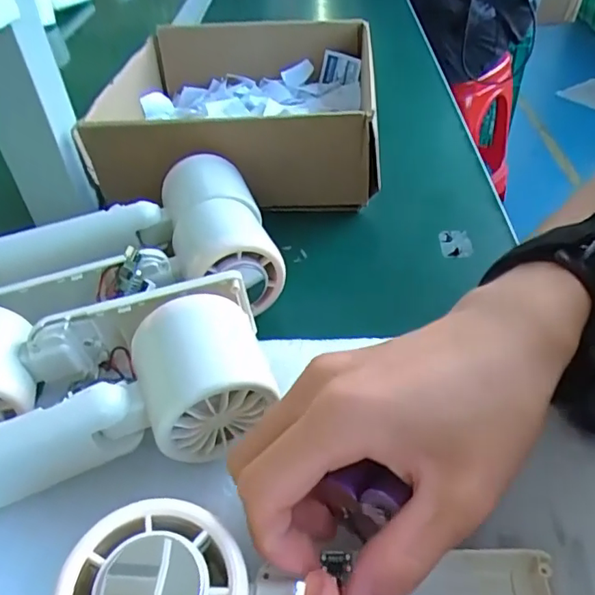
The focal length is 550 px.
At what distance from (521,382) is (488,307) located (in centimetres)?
4.0

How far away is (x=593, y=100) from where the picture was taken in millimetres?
2466

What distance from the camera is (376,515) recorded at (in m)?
0.191

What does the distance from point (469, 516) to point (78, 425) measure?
0.152 metres

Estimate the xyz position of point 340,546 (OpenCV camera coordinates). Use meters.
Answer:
(0.016, 0.091, 0.199)

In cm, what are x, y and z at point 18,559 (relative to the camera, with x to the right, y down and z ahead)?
(-11.2, 10.5, 22.0)

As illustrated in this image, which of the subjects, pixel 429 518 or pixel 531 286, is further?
pixel 531 286

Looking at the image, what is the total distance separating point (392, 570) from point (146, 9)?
1.251m

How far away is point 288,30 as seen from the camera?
1.657ft

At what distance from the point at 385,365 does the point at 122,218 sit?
221 mm

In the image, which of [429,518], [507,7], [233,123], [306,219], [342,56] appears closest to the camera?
[429,518]

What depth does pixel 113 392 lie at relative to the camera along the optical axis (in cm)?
22.8

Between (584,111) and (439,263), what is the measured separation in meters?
2.522

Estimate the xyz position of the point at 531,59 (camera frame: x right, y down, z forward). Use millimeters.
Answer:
(726, -739, 1701)

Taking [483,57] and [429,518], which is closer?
[429,518]

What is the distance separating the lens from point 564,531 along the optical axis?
0.217 meters

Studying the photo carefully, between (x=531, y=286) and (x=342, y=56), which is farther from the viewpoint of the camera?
(x=342, y=56)

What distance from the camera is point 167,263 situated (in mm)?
310

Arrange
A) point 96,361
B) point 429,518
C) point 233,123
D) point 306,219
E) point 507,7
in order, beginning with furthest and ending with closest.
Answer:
point 507,7
point 306,219
point 233,123
point 96,361
point 429,518

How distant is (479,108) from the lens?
56.04 inches

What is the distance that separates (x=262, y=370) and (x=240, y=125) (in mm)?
191

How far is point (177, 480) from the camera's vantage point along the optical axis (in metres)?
0.241

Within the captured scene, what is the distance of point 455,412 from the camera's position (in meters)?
0.176
